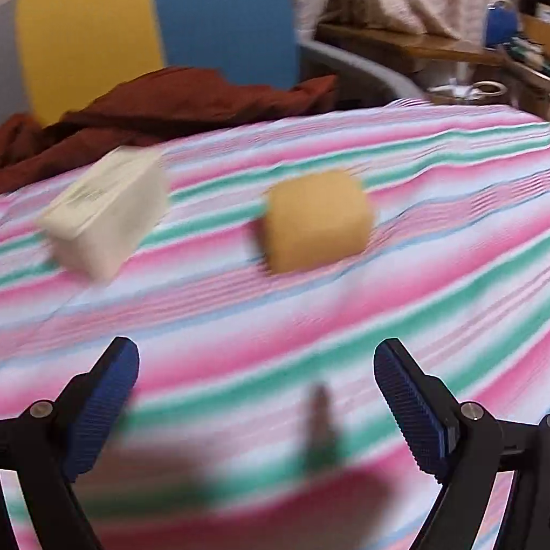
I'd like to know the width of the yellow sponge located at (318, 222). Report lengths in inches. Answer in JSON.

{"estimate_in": 2.6}

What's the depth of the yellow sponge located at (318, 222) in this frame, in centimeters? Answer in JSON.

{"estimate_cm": 18.5}

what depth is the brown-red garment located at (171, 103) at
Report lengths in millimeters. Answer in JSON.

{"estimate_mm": 429}

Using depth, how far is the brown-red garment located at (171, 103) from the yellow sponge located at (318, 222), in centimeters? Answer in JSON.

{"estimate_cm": 34.6}

